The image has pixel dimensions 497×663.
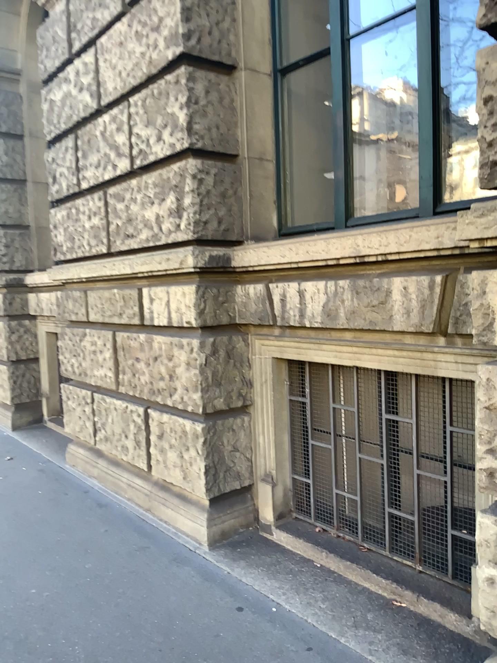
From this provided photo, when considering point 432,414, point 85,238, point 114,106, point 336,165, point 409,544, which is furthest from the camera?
point 85,238

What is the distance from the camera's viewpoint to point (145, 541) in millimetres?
3404

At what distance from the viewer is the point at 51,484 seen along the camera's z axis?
4.45m

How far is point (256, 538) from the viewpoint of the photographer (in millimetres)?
3283

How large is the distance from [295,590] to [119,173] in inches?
110

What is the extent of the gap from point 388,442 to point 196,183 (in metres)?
1.79

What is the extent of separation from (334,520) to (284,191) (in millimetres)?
2139

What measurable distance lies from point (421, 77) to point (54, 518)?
11.6 ft

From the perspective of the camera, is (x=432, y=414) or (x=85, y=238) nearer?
(x=432, y=414)

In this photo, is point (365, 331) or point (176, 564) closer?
point (365, 331)

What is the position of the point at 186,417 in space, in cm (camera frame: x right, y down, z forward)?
(-37, 57, 335)

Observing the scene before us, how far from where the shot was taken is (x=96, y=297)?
4.27m

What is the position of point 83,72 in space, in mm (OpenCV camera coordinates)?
(-1235, -1888, 4121)

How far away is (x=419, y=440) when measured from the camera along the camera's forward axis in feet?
8.63

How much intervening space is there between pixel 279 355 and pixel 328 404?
15.4 inches

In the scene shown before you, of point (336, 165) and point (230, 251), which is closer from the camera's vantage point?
point (336, 165)

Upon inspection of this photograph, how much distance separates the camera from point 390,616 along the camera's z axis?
8.14 ft

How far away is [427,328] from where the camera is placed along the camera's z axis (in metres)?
2.35

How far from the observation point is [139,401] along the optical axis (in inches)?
147

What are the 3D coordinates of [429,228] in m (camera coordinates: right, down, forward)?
(0.66, -0.35, 1.98)

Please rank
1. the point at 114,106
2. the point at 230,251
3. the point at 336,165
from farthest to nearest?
the point at 114,106, the point at 230,251, the point at 336,165

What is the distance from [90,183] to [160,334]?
142 centimetres

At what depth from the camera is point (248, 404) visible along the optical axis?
338cm
